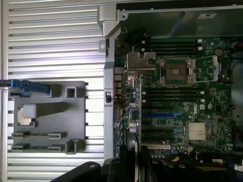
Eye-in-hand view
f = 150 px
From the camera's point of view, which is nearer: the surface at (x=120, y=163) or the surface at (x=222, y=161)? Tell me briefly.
The surface at (x=120, y=163), I think.
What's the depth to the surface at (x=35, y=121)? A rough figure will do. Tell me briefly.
Roughly 0.44 m.
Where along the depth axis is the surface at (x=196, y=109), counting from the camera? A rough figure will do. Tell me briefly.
It's roughly 0.39 m from the lens.
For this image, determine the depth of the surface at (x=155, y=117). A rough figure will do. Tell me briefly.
I'd say 0.40 m.
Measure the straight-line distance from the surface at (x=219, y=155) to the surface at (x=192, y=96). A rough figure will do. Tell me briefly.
I'd say 0.16 m.
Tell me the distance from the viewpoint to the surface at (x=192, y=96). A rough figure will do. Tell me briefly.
Around 0.39 m.
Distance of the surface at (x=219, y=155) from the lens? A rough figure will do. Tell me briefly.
It's roughly 0.38 m from the lens.
